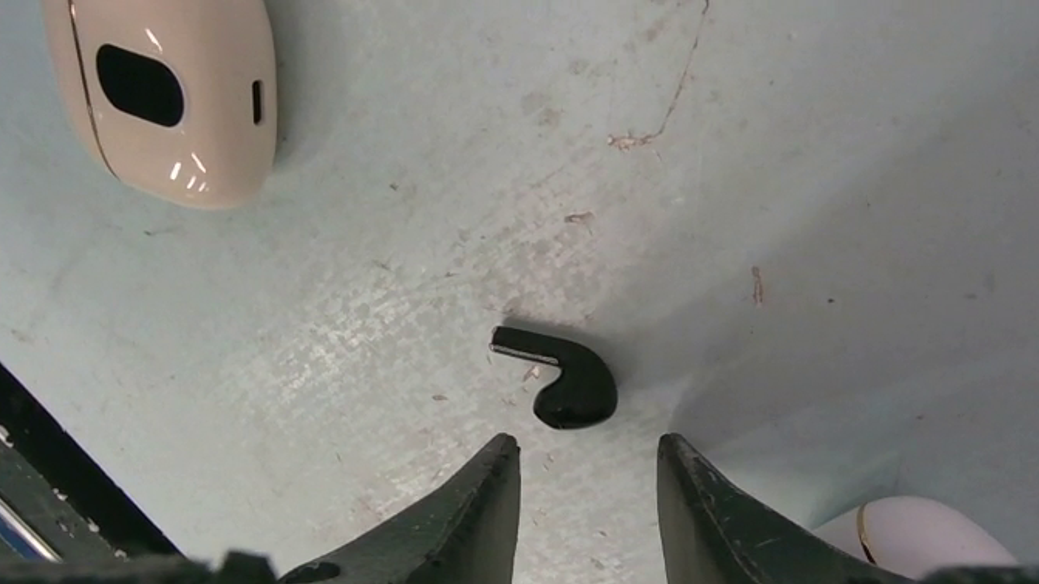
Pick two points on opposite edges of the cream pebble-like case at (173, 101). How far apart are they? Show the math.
Physical span ≈ 4.2 cm
Endpoints: (64, 101), (275, 101)
Span in pixels = 275 − 64 = 211 px
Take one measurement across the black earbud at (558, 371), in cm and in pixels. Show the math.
Physical span ≈ 2.5 cm
Endpoints: (532, 331), (594, 425)
Span in pixels = √((594 − 532)² + (425 − 331)²) = 113 px
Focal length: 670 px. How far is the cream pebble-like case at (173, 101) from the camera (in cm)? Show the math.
Distance = focal length × physical span / span in pixels = 670 × 4.2 / 211 = 13.3 cm
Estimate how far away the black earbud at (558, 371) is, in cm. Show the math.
Distance = focal length × physical span / span in pixels = 670 × 2.5 / 113 = 14.8 cm
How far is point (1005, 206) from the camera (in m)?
0.11
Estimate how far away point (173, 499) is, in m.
0.24
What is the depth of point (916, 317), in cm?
11.9
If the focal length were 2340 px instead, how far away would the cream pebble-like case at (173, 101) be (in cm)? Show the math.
Distance = focal length × physical span / span in pixels = 2340 × 4.2 / 211 = 46.6 cm
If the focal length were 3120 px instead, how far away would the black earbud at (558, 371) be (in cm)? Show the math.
Distance = focal length × physical span / span in pixels = 3120 × 2.5 / 113 = 69.0 cm
